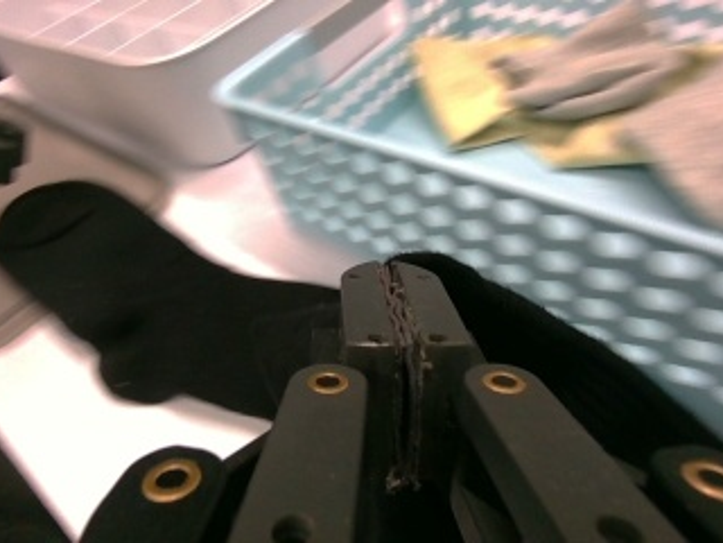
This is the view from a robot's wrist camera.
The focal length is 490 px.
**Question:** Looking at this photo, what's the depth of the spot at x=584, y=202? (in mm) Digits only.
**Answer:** 135

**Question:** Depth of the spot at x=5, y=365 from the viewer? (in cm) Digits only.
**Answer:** 23.9

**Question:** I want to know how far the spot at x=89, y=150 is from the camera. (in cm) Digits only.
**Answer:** 36.5

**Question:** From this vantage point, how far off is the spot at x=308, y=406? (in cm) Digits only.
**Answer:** 6.4

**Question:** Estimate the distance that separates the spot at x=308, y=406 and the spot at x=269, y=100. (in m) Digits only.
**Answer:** 0.202

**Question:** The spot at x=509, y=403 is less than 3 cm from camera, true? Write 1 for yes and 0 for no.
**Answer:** 0

